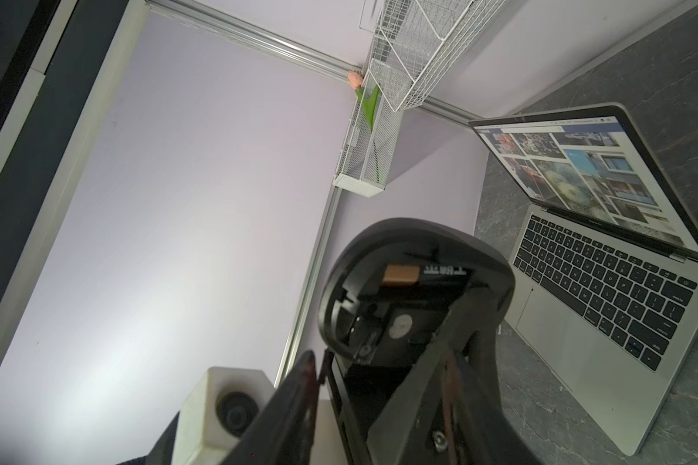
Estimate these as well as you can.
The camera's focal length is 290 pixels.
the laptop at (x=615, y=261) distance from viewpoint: 39.3 centimeters
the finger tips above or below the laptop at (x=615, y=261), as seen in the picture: below
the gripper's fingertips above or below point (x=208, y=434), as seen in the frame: above
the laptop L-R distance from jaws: 31.6 centimeters to the right
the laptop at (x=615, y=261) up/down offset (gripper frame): 15.4 centimeters down
